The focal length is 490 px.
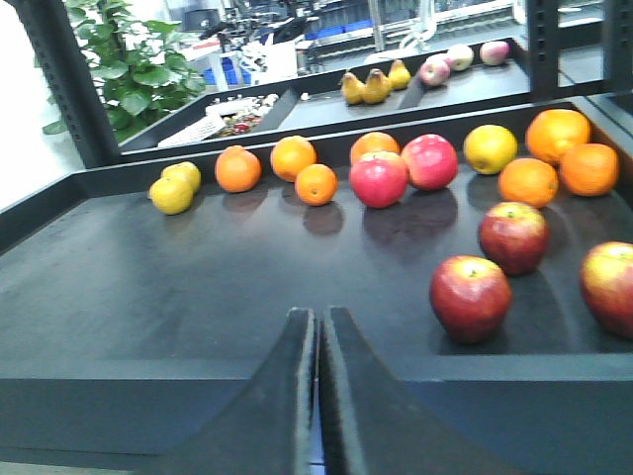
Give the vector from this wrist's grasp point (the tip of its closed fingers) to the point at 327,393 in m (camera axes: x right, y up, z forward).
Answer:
(0.003, -0.004, -0.022)

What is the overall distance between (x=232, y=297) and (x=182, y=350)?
109 mm

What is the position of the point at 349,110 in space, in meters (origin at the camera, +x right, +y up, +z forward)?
(0.107, 0.344, 1.493)

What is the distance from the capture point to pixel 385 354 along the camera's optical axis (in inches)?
19.65

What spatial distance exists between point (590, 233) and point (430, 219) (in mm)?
215

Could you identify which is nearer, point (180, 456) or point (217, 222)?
point (180, 456)

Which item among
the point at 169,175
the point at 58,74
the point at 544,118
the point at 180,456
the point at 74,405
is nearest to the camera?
the point at 180,456

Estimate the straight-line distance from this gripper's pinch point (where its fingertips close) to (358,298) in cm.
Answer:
48.7

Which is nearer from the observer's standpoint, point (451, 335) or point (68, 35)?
point (451, 335)

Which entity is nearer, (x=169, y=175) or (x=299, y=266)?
(x=299, y=266)

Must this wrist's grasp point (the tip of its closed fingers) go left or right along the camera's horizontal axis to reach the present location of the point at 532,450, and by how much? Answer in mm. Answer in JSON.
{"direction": "right", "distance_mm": 166}

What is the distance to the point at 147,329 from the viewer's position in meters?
0.637

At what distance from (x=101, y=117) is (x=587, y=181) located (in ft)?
3.540

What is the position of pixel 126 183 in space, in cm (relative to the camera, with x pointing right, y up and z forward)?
(-46.1, 9.6, 120.1)

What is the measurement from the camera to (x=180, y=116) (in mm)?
1713

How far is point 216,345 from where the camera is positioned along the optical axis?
1.887ft

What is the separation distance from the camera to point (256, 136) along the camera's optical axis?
1184mm

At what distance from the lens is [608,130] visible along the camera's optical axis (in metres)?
0.742

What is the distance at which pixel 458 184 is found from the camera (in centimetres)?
84.9

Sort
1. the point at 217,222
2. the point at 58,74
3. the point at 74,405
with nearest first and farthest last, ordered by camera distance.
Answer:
the point at 74,405 < the point at 217,222 < the point at 58,74

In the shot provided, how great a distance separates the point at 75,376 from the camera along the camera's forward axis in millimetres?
464

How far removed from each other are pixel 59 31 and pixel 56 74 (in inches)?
3.85

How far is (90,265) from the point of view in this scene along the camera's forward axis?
2.803 feet

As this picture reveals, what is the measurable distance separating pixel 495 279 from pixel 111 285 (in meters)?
0.582

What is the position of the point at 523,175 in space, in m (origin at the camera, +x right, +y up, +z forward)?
(0.289, 0.065, 0.680)

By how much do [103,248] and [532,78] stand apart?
34.17 inches

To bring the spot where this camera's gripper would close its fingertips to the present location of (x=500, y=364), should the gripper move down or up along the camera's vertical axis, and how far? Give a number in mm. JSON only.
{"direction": "down", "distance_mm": 75}
